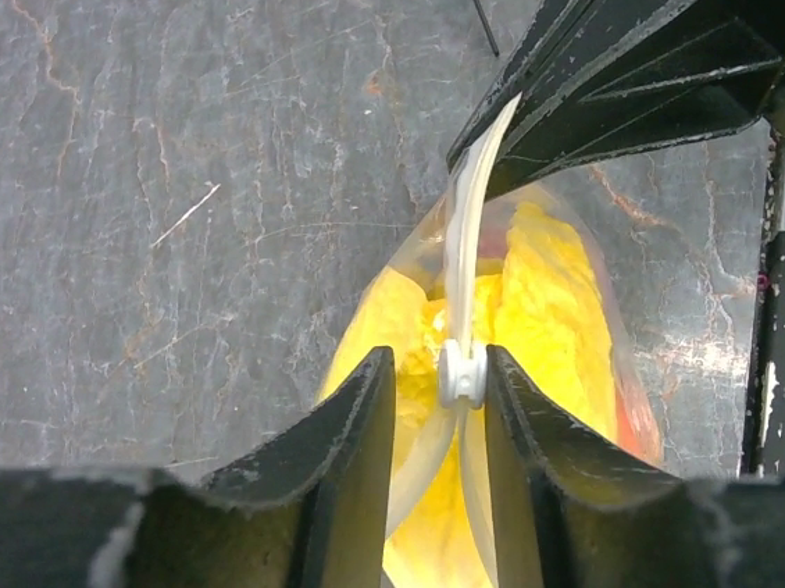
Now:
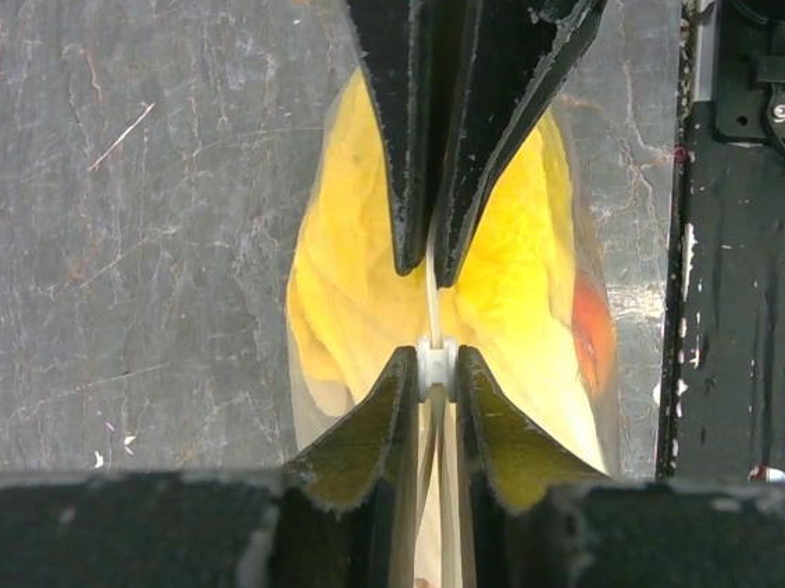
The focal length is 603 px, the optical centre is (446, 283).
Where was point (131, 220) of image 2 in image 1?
[189, 303]
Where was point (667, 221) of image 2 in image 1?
[747, 357]
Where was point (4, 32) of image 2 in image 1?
[79, 100]
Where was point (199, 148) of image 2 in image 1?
[262, 234]
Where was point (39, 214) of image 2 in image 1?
[99, 288]
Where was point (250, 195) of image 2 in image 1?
[311, 288]
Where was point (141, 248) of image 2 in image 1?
[197, 332]
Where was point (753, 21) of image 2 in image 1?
out of view
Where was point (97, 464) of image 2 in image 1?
hidden
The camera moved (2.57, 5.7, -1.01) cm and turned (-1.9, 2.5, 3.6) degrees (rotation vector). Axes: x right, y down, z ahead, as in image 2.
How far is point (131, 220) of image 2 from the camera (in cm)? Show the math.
In image 1: (189, 303)
Lens distortion: small
Without the rotation = (189, 303) rotated by (1.9, -2.5, -3.6) degrees = (159, 300)
Disparity in y = 300 − 220 = 80 px
Pixels from centre = 300 − 283 = 17 px
Depth = (focal length × move down − pixels from centre × move ahead) / disparity = (603 × 5.7 − 17 × (-1.01)) / 80 = (3437.1 − (-17.17)) / 80 = 3454.27 / 80 = 43.2 cm
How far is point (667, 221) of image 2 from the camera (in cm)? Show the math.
In image 1: (747, 357)
Lens distortion: small
Without the rotation = (747, 357) rotated by (1.9, -2.5, -3.6) degrees = (717, 318)
Disparity in y = 318 − 221 = 97 px
Pixels from centre = 318 − 283 = 35 px
Depth = (focal length × move down − pixels from centre × move ahead) / disparity = (603 × 5.7 − 35 × (-1.01)) / 97 = (3437.1 − (-35.35)) / 97 = 3472.45 / 97 = 35.8 cm
